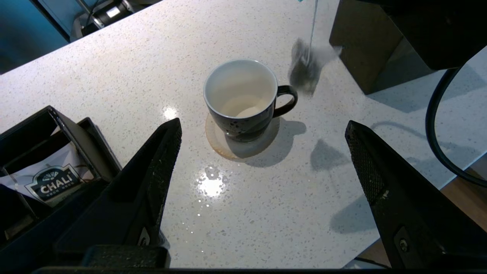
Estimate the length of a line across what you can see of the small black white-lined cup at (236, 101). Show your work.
Actual size: about 9.5 cm
Edge pixels: (214, 120), (273, 72)
Size in the image = sqrt((273 - 214)^2 + (120 - 72)^2) = 76 px
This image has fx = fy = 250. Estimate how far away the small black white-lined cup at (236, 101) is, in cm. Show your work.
Distance = focal length * actual size / size in the image = 250 * 9.5 / 76 = 31.2 cm
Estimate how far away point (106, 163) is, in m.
0.36
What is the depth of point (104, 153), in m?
0.38
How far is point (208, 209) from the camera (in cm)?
34.4
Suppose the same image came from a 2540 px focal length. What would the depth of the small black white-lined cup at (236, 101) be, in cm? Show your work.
Distance = focal length * actual size / size in the image = 2540 * 9.5 / 76 = 317.5 cm
